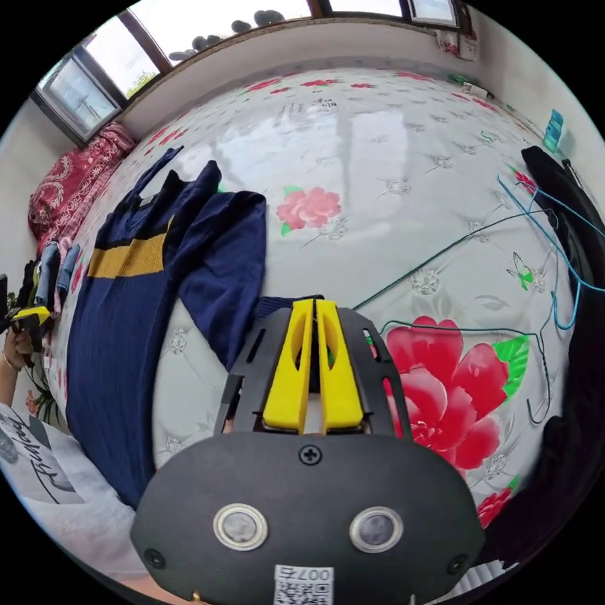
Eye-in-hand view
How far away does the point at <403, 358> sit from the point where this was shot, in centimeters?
14.5 cm.
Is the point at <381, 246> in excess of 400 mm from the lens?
Nope.
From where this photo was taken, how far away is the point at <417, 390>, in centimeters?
13.4 cm.
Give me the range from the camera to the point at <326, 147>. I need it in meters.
0.250 m.
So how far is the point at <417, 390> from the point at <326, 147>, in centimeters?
35.2 cm.
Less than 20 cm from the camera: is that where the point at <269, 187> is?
Nope.
